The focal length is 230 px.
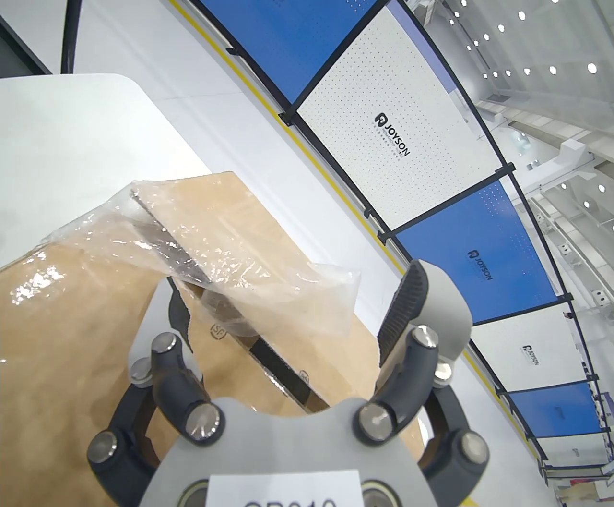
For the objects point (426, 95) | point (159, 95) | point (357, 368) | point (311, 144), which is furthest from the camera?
point (311, 144)

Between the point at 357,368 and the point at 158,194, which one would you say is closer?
the point at 158,194

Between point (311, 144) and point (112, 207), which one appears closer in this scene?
point (112, 207)

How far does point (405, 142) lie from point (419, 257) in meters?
1.160

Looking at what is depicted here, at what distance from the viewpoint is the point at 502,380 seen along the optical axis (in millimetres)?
2691

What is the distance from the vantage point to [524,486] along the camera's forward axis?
2.333 meters

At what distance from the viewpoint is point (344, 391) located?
17.9 centimetres

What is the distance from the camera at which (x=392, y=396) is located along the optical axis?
62 mm

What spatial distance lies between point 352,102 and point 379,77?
0.878 feet

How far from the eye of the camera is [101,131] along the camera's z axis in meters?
0.320

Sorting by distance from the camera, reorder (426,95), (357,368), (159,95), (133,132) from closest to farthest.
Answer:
(357,368), (133,132), (159,95), (426,95)

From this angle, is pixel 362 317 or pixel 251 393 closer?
pixel 251 393

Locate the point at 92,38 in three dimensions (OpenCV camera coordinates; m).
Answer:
(-1.108, -1.169, 1.116)

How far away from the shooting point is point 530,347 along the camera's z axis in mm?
2334

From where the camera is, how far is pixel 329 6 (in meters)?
1.539

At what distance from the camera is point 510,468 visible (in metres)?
2.243

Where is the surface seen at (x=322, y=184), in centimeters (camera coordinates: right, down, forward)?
(21.0, -60.3, 204.8)

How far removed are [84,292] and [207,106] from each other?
1757 mm

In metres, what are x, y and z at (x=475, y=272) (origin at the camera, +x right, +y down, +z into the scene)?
(1.747, 0.191, 2.219)

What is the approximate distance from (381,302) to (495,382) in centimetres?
235.6

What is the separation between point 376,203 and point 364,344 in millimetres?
2244

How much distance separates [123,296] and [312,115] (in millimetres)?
2321

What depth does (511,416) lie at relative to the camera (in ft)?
9.307
